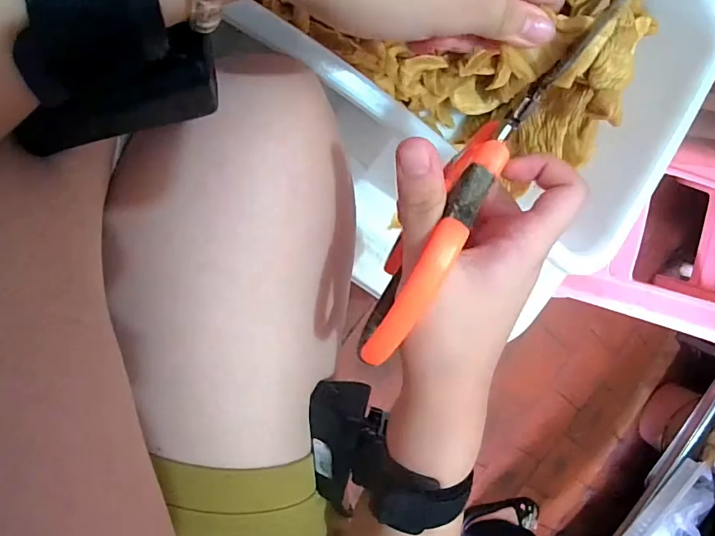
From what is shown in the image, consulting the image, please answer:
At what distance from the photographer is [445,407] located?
0.222m

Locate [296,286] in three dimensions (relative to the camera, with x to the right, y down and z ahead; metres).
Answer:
(-0.029, 0.008, 0.237)

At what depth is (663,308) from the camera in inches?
26.77

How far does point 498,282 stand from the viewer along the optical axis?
0.210m

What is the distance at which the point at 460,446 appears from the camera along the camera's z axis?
0.748 ft

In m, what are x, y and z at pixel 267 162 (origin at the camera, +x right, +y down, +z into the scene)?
(-0.040, -0.046, 0.217)

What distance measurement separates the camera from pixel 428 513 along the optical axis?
23.1cm

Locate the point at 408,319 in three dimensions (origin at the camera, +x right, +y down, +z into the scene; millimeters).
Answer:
(20, 20, 198)

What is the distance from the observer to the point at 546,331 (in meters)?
0.955

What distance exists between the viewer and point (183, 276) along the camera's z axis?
0.714ft

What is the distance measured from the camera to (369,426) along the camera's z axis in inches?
10.20

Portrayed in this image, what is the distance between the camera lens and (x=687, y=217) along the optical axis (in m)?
0.997
